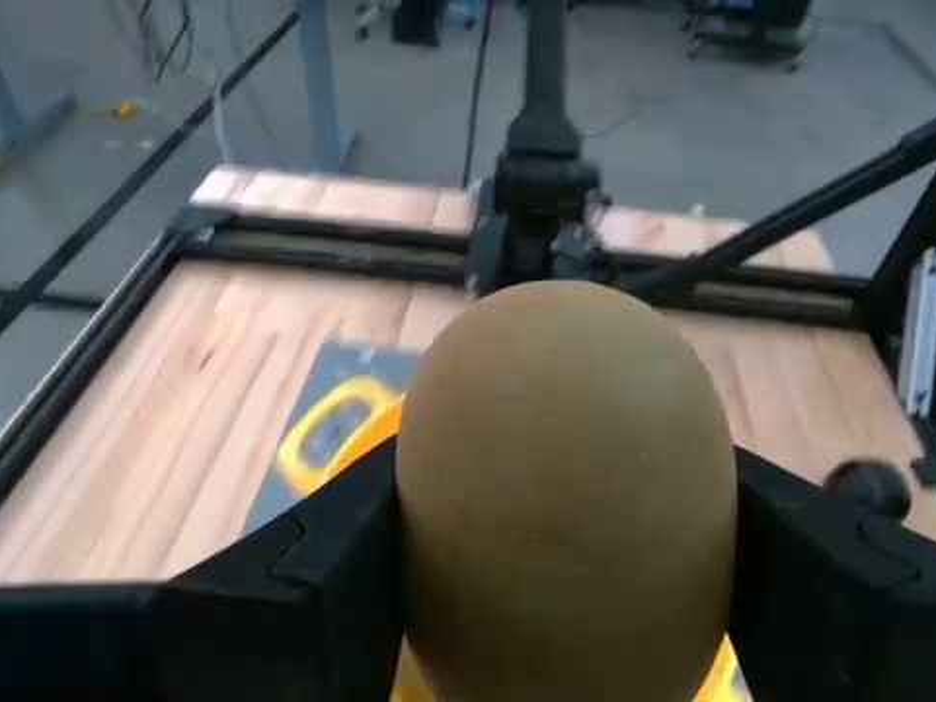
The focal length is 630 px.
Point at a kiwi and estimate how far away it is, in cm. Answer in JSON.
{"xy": [568, 484], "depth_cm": 7.0}
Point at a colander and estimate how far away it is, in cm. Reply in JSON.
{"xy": [334, 429], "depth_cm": 24.6}
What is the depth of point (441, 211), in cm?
75.1
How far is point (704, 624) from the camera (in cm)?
7.4
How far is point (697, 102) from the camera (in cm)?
302.8
